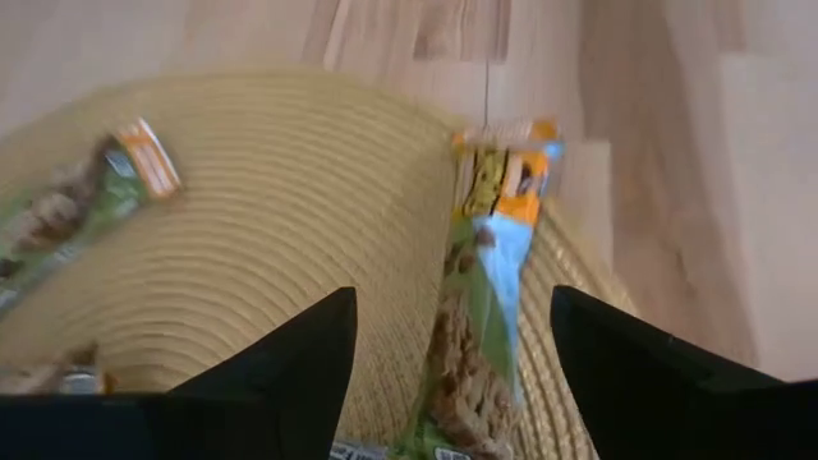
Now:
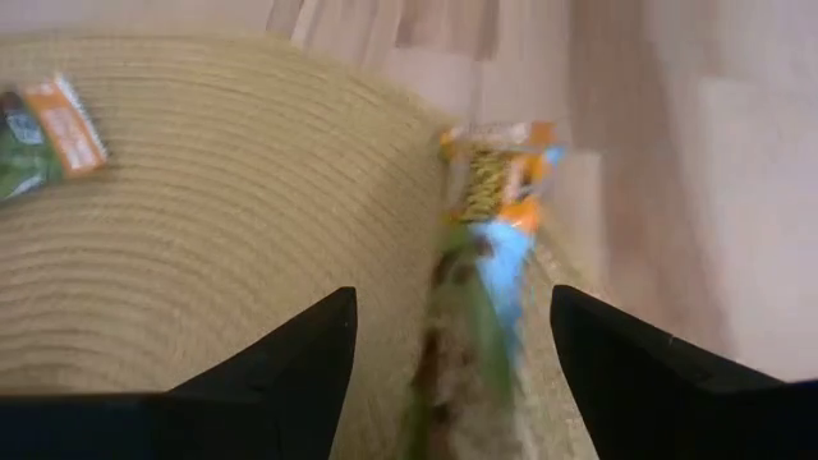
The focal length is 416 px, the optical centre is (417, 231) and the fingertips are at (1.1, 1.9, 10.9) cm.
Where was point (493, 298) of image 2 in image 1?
[496, 284]
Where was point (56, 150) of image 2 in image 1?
[144, 179]
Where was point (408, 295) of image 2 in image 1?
[427, 283]
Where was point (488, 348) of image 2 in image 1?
[489, 328]
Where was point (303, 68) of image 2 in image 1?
[333, 89]
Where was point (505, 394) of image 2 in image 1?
[505, 369]
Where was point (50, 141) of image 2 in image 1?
[139, 172]
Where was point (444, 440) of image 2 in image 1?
[451, 407]
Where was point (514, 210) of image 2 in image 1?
[515, 203]
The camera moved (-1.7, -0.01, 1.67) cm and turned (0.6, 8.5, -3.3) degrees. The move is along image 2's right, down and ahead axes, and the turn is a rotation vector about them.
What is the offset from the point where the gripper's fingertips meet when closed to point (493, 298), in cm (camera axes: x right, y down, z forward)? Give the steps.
Same point in image 1: (496, 284)
Lens distortion: small
Corrected for the turn = (496, 284) rotated by (-0.6, -8.5, 3.3) degrees = (430, 290)
Shift in x = 430 − 493 = -63 px
Pixels from centre = 430 − 417 = 13 px
Depth = (focal length × move right − pixels from centre × move ahead) ÷ shift = (416 × (-1.7) − 13 × 1.67) ÷ (-63) = (-707.2 − 21.71) ÷ (-63) = -728.91 ÷ (-63) = 11.6 cm
Right of the camera = (x − centre x) × depth ÷ focal length = (493 − 417) × 11.6 ÷ 416 = 2.1 cm
Down from the camera = (y − centre y) × depth ÷ focal length = (298 − 231) × 11.6 ÷ 416 = 1.9 cm
Offset = (right, down, depth) − fingertips = (2.1, 1.9, 11.6) − (1.1, 1.9, 10.9) = (1.0, 0.0, 0.7) cm
Between the fingers? maybe
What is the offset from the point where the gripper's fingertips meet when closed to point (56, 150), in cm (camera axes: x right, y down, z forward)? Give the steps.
Same point in image 1: (144, 179)
Lens distortion: small
Corrected for the turn = (144, 179) rotated by (-0.6, -8.5, 3.3) degrees = (50, 158)
Shift in y = 158 − 150 = 8 px, too small to triangulate
Depth by eye ≈ 14.0 cm
Right of the camera ≈ -12.3 cm
Down from the camera ≈ -2.8 cm
Offset = (right, down, depth) − fingertips = (-12.3, -2.8, 14.0) − (1.1, 1.9, 10.9) = (-13.4, -4.7, 3.1) cm
Between the fingers? no
